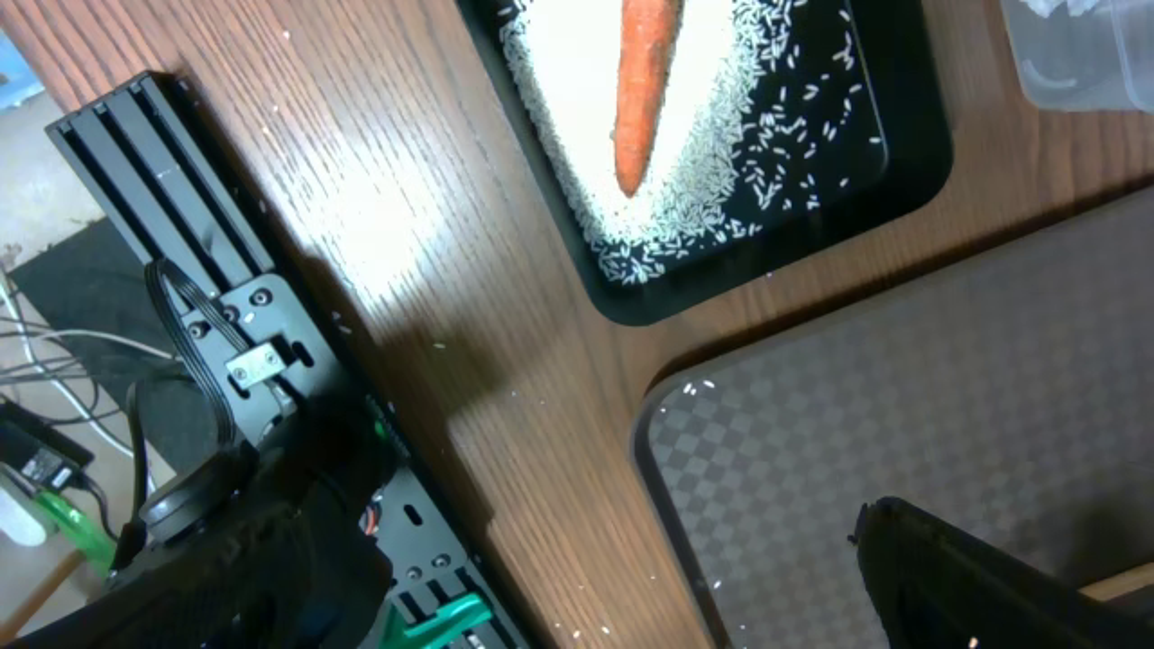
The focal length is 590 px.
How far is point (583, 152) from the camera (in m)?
0.302
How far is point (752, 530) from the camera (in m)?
0.382
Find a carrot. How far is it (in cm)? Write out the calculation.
Location: (635, 105)
Endpoints: (617, 95), (662, 98)
Span in pixels = sqrt((662 - 617)^2 + (98 - 95)^2) = 45 px
Real span ≈ 2.2 cm
Distance = focal length * real span / span in pixels = 590 * 2.2 / 45 = 28.8 cm
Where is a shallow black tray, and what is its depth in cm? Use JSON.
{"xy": [915, 163], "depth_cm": 29.6}
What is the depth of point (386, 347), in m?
0.335
